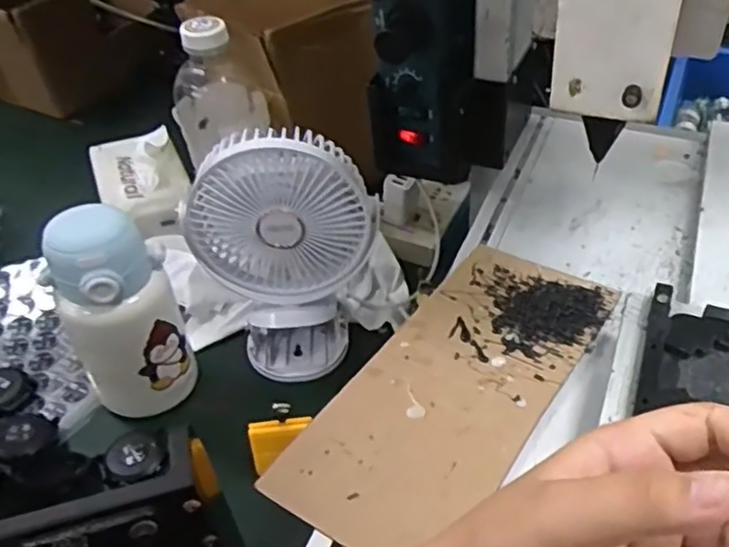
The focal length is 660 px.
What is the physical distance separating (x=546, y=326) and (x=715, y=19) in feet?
0.67

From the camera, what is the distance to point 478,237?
52.0 centimetres

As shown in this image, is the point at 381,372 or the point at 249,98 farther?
the point at 249,98

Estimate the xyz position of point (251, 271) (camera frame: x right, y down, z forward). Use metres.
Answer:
(-0.099, -0.001, 0.610)

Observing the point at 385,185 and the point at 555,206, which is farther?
the point at 385,185

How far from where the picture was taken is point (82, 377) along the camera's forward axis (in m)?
0.63

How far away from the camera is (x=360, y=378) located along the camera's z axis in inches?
16.28

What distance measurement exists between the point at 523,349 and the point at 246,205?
0.891 ft

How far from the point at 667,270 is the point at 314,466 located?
0.29m

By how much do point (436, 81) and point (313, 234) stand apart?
164 mm

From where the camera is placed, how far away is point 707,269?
434 mm

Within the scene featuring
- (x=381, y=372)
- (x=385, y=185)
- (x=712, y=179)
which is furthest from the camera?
(x=385, y=185)

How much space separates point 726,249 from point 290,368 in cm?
38.6

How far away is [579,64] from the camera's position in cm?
32.2

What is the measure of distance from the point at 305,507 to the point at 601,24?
0.939 feet

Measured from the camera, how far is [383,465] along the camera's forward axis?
1.210 ft

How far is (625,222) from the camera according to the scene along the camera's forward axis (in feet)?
1.69

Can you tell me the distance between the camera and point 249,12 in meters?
0.70

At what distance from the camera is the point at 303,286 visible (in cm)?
62.5

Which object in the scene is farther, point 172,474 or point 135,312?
point 135,312

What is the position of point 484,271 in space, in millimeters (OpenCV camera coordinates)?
(89, -1, 482)

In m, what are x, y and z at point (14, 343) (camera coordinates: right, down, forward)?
(-0.326, 0.068, 0.664)

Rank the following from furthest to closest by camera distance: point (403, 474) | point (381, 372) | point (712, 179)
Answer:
point (712, 179), point (381, 372), point (403, 474)
